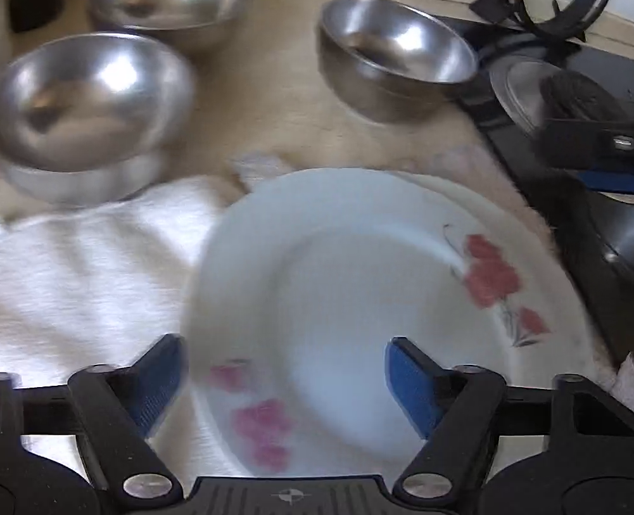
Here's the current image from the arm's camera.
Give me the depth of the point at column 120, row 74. 235 millimetres.
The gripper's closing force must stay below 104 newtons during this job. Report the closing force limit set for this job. The closing force must stay below 104 newtons.
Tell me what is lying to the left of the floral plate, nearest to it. A white cloth is lying to the left of the floral plate.
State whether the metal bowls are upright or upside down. Upright
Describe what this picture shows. A black gripper with blue pads is over white plates with a red and pink floral pattern, with cloth, metal bowls and a black stove around them on a counter.
